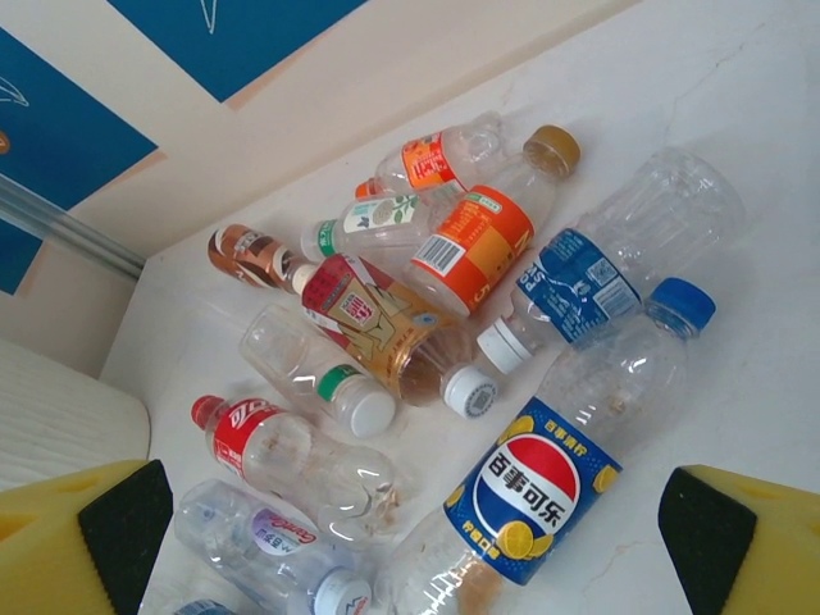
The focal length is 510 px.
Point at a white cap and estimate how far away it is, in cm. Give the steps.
Position in the image: (500, 345)
Edge pixels: (487, 328), (517, 366)
Span in pixels = √((517 − 487)² + (366 − 328)²) = 48 px
True span ≈ 2.9 cm
Depth = focal length × true span / span in pixels = 510 × 2.9 / 48 = 30.8 cm
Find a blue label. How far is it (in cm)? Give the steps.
Position in the image: (545, 473)
Edge pixels: (478, 553), (579, 432)
Span in pixels = √((579 − 478)² + (553 − 432)²) = 158 px
True span ≈ 7.6 cm
Depth = focal length × true span / span in pixels = 510 × 7.6 / 158 = 24.5 cm
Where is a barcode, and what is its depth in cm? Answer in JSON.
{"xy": [440, 253], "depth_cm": 34.4}
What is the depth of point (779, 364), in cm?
25.4
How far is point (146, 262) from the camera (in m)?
0.83
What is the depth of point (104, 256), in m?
0.81
